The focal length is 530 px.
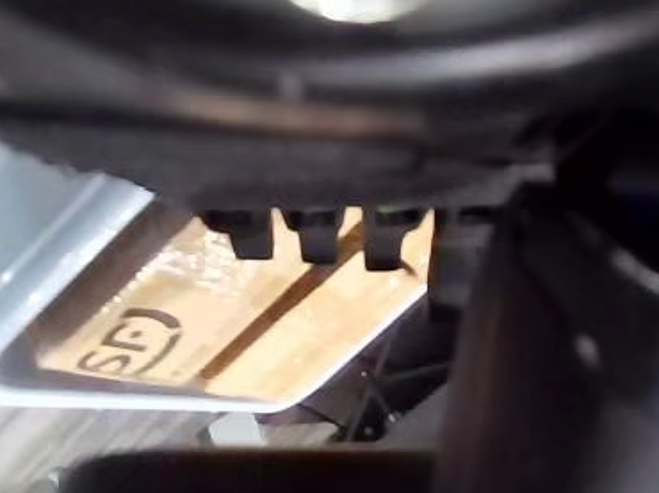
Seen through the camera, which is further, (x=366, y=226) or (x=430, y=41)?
(x=366, y=226)

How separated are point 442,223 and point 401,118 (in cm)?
5.0

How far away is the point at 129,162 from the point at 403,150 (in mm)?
34

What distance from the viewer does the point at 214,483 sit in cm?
12.5

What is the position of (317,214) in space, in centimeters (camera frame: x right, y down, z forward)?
(-0.2, -0.6, 10.3)

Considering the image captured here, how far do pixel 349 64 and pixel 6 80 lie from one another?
0.033 m

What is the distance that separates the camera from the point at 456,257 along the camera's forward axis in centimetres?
10.9

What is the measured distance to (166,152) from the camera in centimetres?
6.4

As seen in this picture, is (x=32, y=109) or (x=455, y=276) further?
(x=455, y=276)

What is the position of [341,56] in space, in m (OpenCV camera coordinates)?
(0.001, -0.017, 0.050)

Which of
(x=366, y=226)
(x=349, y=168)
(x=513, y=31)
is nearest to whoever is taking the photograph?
(x=513, y=31)

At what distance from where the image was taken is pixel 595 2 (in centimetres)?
4.5

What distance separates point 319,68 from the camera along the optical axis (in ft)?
0.165

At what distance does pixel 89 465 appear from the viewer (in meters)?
0.129

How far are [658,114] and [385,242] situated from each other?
7.1 cm

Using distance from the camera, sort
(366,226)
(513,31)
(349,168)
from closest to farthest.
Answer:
(513,31) < (349,168) < (366,226)

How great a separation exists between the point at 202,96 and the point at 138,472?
0.106 m

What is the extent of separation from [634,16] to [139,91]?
0.044m

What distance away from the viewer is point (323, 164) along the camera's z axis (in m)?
0.066

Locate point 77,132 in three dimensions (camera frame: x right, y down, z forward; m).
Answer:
(-0.027, -0.012, 0.060)

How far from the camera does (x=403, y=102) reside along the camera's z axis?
0.171ft

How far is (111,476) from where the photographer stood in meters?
0.127

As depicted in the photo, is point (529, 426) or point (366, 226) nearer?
point (529, 426)
